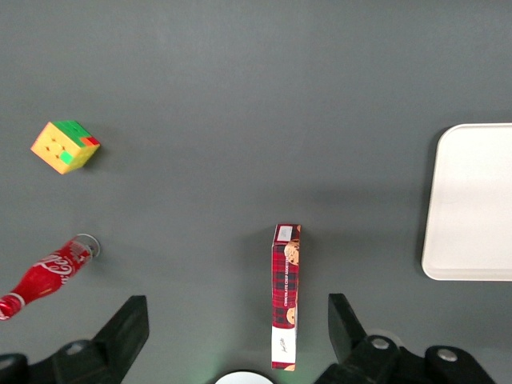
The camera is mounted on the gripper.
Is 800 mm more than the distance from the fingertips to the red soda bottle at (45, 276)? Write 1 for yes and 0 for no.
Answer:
1
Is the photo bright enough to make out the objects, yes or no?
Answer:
Yes
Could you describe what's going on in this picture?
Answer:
Several objects are spread out on a plain gray surface, including a puzzle cube, a Coca-Cola bottle, a narrow red plaid box with cookies pictured on it, and a pale tray with rounded corners. Black gripper parts reach in from the bottom edge, where part of a white round object also shows.
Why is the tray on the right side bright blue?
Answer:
It isn't blue; it's off-white.
